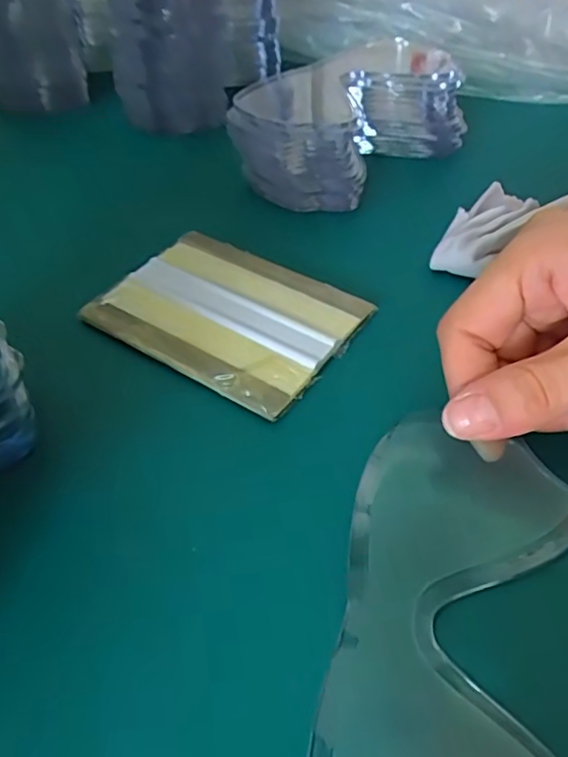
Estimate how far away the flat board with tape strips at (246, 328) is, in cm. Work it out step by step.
Edges: (79, 318), (375, 308)
Actual span ≈ 12.4 cm
Apparent span = √((375 − 79)² + (318 − 308)²) = 296 px
Focal length ≈ 590 px
Distance from the camera = focal length × actual span / apparent span = 590 × 12.4 / 296 = 24.7 cm
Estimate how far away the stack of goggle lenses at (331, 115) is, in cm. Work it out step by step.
Edges: (239, 155), (463, 79)
Actual span ≈ 13.1 cm
Apparent span = √((463 − 239)² + (155 − 79)²) = 237 px
Distance from the camera = focal length × actual span / apparent span = 590 × 13.1 / 237 = 32.6 cm
